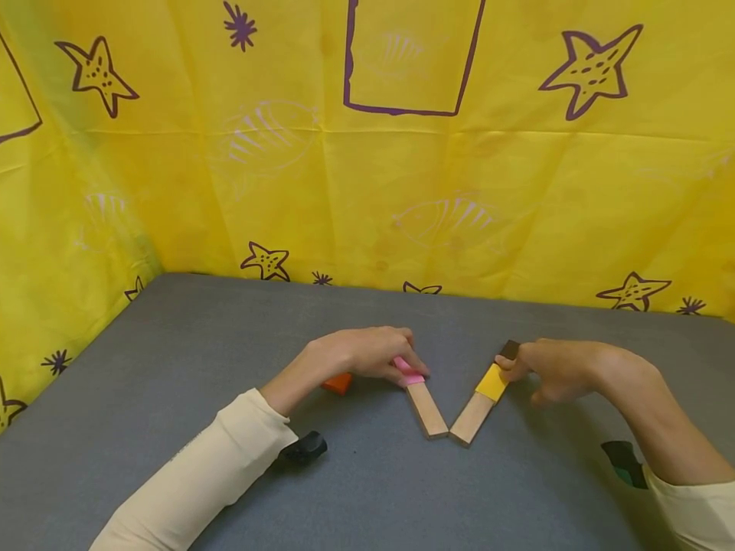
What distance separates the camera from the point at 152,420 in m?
0.430

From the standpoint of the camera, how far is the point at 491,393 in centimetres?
47.6

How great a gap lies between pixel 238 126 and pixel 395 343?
394 millimetres

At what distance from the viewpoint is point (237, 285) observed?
64.5 cm

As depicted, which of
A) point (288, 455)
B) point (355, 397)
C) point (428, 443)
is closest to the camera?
point (288, 455)

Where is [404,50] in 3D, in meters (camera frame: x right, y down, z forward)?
(0.041, -0.286, 0.409)

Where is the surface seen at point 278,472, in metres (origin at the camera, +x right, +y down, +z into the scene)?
(-0.097, 0.238, 0.381)

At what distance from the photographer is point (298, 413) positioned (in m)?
0.448

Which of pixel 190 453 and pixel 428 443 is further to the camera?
pixel 428 443

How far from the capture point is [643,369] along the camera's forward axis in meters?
0.334

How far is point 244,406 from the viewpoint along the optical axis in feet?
1.120

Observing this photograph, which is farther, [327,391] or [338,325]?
[338,325]

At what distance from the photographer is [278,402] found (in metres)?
0.349

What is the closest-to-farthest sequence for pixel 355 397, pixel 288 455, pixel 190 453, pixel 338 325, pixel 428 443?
pixel 190 453 < pixel 288 455 < pixel 428 443 < pixel 355 397 < pixel 338 325

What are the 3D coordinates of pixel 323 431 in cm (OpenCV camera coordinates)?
(-5.4, 21.2, 43.2)

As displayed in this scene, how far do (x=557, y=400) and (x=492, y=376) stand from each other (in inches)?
4.80

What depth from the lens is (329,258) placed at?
63.0 centimetres

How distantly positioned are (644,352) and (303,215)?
1.778ft

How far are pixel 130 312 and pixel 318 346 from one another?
400mm

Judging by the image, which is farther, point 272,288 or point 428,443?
point 272,288

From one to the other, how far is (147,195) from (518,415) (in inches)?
26.47

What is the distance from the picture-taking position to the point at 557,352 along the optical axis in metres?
0.382

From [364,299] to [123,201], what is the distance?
0.466 metres
